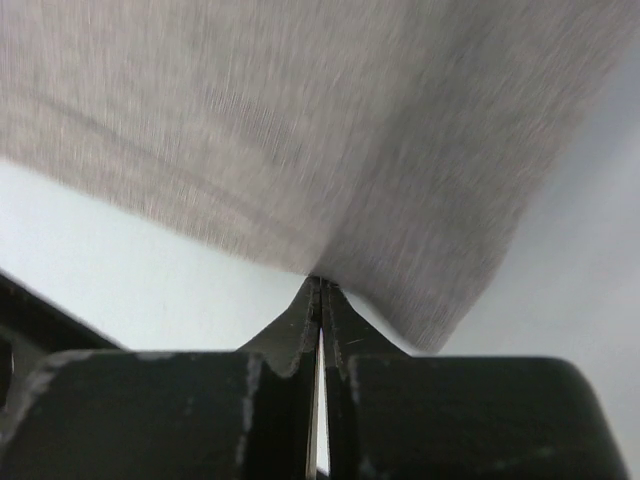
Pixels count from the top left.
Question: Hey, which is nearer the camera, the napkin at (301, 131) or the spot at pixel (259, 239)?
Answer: napkin at (301, 131)

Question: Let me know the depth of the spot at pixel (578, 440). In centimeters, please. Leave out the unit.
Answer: 3.0

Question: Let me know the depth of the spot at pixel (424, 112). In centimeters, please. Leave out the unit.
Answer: 12.0

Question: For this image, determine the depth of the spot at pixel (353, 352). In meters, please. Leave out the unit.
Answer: 0.080

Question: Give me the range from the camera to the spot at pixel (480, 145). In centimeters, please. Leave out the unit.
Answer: 11.7

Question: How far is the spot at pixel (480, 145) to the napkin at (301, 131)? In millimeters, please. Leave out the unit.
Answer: 58

